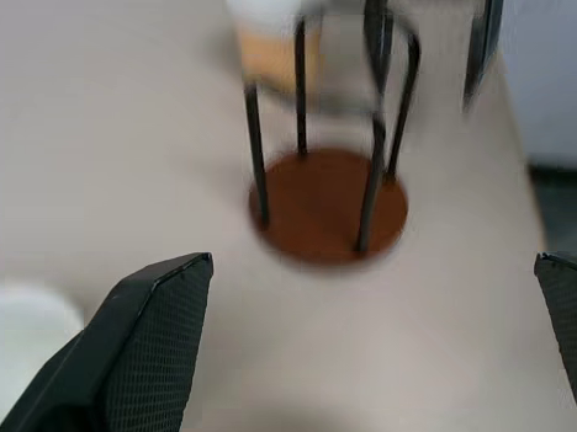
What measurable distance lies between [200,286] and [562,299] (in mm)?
70

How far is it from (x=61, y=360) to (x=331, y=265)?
0.788 feet

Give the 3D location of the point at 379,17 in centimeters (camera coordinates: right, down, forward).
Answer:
(5.4, -11.8, 28.9)

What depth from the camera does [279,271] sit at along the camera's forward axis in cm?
30.0

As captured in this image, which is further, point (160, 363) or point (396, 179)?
point (396, 179)

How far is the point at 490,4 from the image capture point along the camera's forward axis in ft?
0.88

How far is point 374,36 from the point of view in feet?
0.95

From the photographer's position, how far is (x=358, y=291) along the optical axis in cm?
29.1

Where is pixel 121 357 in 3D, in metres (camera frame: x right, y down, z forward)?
(-0.022, 0.019, 0.064)

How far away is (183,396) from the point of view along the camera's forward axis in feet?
0.28

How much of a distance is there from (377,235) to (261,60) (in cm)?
15.6

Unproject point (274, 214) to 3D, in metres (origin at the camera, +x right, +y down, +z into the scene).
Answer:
(-0.009, -0.001, 0.320)

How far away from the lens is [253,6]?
13.16 inches

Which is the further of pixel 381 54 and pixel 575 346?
pixel 381 54

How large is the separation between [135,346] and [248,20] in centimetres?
30.9

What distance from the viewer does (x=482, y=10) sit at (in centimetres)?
27.1

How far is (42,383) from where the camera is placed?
0.203ft

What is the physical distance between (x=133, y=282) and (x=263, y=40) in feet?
0.97

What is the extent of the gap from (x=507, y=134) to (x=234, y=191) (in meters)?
0.21

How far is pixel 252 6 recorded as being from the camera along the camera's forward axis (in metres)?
0.33
